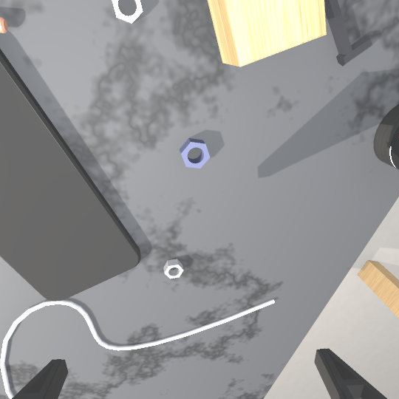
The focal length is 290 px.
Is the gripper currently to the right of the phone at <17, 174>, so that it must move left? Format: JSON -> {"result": true}
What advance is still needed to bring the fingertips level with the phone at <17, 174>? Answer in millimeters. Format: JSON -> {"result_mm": 69}
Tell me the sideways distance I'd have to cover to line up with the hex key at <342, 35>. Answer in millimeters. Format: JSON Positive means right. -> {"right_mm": 86}
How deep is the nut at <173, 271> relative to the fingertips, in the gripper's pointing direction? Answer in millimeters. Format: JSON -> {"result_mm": 97}
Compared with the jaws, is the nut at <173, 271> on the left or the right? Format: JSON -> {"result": "left"}
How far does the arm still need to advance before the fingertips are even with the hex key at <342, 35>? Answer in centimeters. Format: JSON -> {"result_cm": 9.0}
